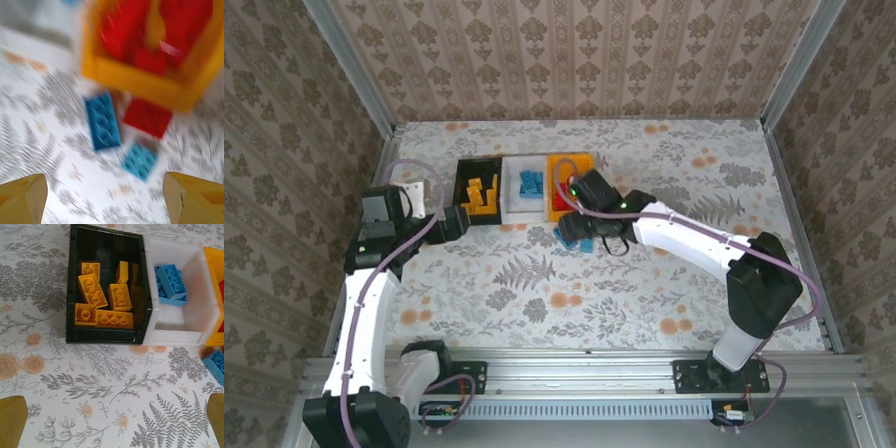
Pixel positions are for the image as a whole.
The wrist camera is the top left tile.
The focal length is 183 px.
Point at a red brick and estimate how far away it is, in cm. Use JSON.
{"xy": [148, 118], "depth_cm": 19.5}
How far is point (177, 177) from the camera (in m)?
0.083
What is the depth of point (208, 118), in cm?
20.5
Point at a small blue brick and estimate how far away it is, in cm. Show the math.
Position in the image: (139, 161)
Opposite edges: (127, 153), (152, 169)
Size in pixels = sqrt((152 - 127)^2 + (169 - 153)^2) = 30 px
Real size: about 3.1 cm
Distance = focal length * real size / size in pixels = 183 * 3.1 / 30 = 18.9 cm
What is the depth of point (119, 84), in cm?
19.1
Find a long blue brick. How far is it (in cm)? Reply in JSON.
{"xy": [102, 122], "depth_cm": 20.4}
